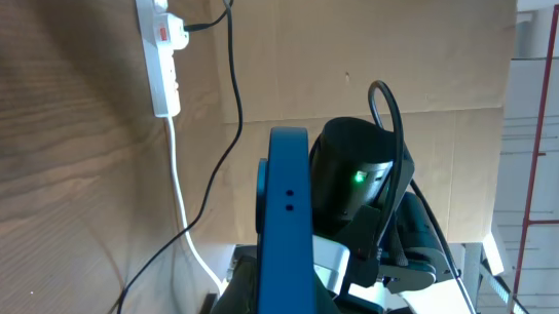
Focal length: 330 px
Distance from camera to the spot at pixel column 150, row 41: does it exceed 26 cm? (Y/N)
Y
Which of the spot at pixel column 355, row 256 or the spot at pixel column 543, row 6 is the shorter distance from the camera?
The spot at pixel column 355, row 256 is closer.
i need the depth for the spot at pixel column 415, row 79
90.4 cm from the camera.
